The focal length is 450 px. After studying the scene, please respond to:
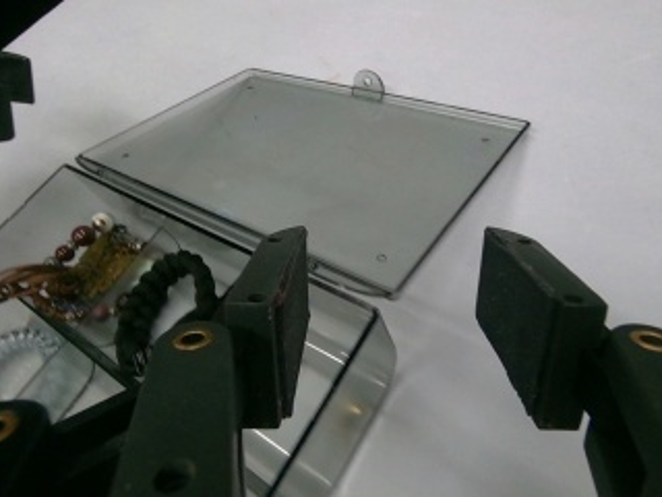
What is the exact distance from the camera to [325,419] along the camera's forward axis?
124mm

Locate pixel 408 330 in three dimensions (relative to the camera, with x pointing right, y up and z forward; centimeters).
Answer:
(3.0, -3.2, 17.3)

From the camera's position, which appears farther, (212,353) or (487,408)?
(487,408)

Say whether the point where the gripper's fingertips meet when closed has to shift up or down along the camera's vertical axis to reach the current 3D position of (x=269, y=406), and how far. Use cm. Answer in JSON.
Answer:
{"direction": "down", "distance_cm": 2.0}

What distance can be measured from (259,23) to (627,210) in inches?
10.96

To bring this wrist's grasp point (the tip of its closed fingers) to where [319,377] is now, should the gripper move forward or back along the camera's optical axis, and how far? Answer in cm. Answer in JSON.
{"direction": "forward", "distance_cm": 6.0}

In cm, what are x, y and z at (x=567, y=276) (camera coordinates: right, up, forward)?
(4.1, -0.5, 7.5)

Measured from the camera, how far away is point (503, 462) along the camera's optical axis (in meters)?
0.14

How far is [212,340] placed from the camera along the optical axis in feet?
0.23

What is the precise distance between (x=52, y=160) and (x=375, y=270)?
0.25 metres

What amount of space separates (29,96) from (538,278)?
0.25 m

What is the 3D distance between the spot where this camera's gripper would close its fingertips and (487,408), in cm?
7.2

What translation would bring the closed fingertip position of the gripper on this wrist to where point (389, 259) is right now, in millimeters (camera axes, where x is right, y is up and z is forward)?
(10, 2, 80)

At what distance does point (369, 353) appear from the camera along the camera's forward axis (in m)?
0.13

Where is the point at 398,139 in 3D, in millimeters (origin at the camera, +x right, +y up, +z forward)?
(35, 55, 228)

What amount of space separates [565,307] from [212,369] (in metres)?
0.05

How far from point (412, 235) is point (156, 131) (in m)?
0.19

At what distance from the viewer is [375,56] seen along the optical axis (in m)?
0.27

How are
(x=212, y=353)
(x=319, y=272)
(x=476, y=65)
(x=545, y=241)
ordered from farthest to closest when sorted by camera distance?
(x=476, y=65) → (x=545, y=241) → (x=319, y=272) → (x=212, y=353)

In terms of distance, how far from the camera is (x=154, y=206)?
187 millimetres

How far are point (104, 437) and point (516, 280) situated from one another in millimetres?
73

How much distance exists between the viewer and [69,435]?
0.06 metres

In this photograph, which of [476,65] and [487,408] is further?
[476,65]

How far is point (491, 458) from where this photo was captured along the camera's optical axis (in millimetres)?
141

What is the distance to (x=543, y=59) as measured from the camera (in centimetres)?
22.8

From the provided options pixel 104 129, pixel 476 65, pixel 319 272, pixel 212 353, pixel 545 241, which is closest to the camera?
pixel 212 353

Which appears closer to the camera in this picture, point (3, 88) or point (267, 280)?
point (267, 280)
